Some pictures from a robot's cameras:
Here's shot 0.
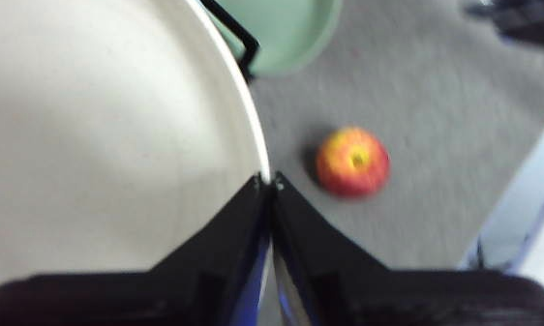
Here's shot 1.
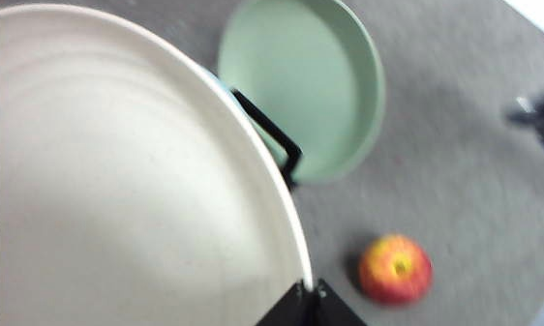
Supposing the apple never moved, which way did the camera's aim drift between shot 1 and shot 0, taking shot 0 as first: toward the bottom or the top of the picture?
the top
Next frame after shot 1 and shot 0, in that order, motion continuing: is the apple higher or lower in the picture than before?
higher
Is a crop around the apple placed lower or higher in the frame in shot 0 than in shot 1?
higher
